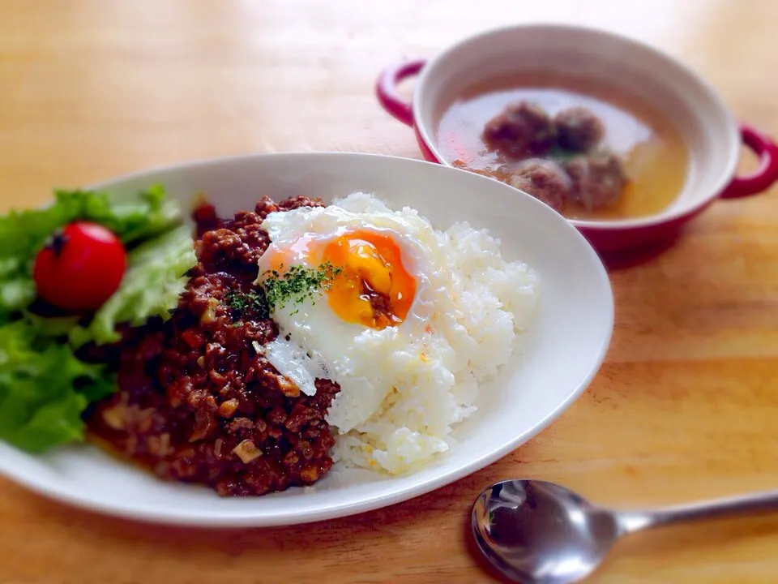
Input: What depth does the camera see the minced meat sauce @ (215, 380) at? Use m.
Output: 0.277 m
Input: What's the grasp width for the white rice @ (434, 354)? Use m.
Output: 0.088 m
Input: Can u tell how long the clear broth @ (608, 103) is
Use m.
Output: 0.105 m
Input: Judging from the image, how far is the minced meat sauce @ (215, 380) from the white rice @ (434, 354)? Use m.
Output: 0.074 m
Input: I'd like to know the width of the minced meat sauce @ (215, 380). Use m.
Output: 0.089 m
